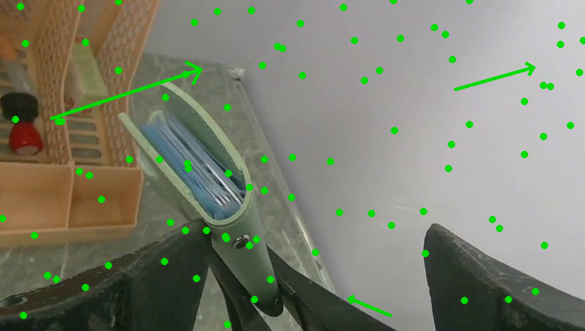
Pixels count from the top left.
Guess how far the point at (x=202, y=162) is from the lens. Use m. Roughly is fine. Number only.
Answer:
0.15
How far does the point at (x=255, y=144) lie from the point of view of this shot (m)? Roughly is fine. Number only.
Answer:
0.87
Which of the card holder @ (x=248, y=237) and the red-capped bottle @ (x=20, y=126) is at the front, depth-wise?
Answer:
card holder
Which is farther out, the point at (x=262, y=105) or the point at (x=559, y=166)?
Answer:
point at (x=262, y=105)
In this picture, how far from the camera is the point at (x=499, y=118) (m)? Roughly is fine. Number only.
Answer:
0.60
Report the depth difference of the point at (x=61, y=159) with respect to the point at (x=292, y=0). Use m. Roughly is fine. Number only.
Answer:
-0.29
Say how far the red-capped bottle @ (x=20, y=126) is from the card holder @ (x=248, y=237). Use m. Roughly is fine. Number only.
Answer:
0.54
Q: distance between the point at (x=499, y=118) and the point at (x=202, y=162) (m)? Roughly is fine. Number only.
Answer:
0.56
